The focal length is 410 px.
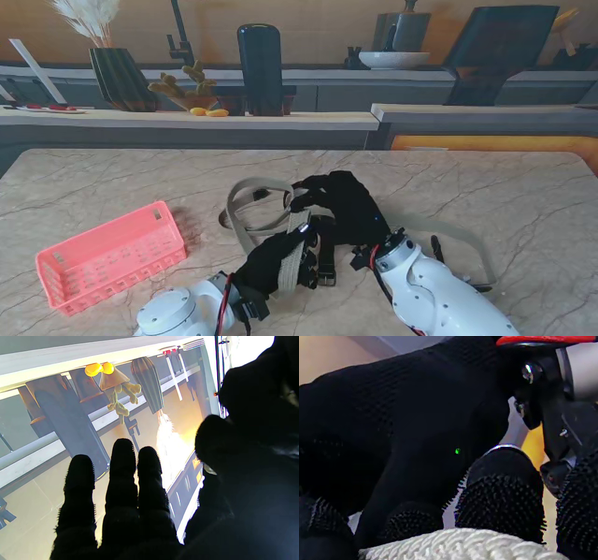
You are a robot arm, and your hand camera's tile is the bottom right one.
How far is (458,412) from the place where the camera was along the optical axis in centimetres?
15.7

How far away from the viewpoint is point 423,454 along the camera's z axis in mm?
143

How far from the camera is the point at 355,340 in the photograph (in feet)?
2.652

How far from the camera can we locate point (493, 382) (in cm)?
17.8

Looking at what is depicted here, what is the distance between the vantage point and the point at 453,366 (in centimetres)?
16.9

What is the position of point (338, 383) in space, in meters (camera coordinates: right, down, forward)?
(-0.042, -0.024, 0.163)

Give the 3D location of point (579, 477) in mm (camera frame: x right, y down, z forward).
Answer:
(28, 6, 85)

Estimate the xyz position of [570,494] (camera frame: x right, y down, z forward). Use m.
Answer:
(0.026, 0.010, 0.087)

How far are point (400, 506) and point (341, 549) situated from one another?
5.3cm

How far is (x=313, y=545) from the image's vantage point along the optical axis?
3.10 inches

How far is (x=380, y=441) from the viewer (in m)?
0.154

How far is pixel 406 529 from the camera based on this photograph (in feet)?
0.421

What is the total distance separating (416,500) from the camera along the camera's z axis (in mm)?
136
